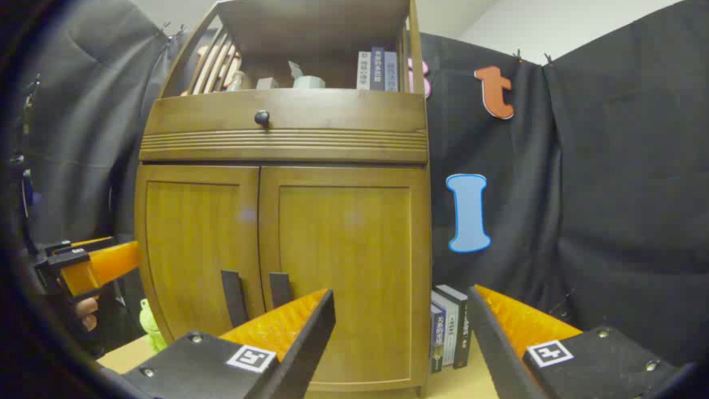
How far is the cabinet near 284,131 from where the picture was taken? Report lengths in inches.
Approximately 16.1 in
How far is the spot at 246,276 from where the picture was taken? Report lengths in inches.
Approximately 15.5 in
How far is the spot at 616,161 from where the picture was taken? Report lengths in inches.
Approximately 21.6 in
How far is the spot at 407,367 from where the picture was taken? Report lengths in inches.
Approximately 15.7 in
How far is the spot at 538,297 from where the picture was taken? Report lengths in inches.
Approximately 31.2 in
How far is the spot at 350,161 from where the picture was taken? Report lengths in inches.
Approximately 16.3 in
